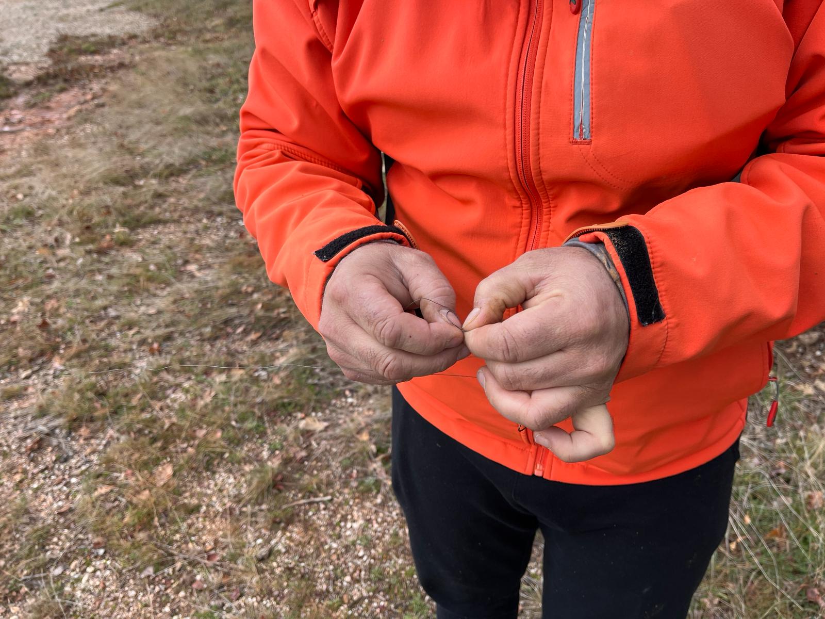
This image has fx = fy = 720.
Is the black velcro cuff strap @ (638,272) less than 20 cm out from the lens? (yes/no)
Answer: no
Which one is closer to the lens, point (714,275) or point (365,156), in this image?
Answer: point (714,275)
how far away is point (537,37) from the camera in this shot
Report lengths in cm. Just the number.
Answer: 52.4
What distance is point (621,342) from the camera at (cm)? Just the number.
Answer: 48.7
